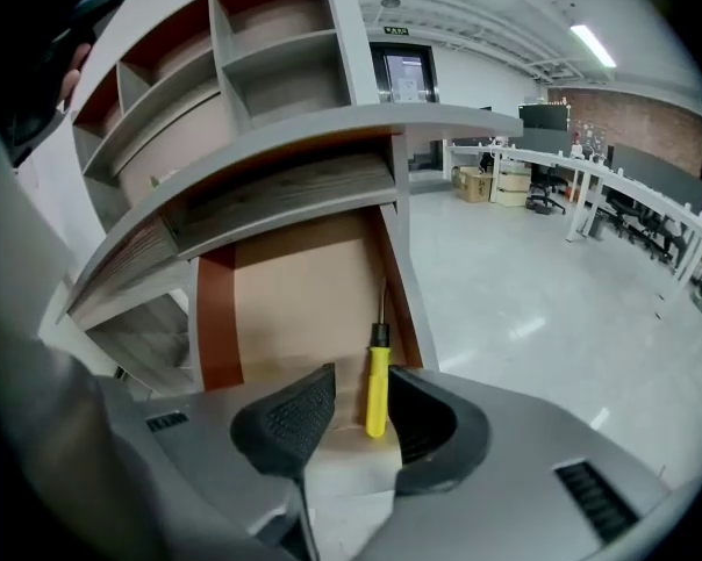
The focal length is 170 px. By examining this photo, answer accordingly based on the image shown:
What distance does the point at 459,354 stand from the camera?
620 millimetres

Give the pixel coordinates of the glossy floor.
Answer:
[531, 293]

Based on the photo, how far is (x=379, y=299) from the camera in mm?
173

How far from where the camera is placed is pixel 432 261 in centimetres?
113.7

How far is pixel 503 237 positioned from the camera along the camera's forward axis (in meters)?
1.220

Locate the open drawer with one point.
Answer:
(293, 304)

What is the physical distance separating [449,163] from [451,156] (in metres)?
0.143

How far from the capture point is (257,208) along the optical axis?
0.385 ft

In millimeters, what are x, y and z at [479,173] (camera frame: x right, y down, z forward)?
(1893, -1595, 1952)

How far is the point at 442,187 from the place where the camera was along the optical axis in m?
2.725

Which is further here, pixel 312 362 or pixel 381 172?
pixel 312 362

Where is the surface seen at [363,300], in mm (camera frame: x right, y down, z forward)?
(12, 20, 174)

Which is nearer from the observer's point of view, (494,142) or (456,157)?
(494,142)

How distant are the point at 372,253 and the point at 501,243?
5.271 feet

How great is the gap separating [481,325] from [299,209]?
90.7 cm

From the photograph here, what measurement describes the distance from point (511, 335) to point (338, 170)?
3.121 feet

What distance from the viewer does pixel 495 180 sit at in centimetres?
175.8

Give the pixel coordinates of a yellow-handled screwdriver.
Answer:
(378,380)

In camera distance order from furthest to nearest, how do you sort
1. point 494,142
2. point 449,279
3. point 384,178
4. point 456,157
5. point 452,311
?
point 456,157, point 494,142, point 449,279, point 452,311, point 384,178

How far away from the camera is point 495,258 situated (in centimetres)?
103.1
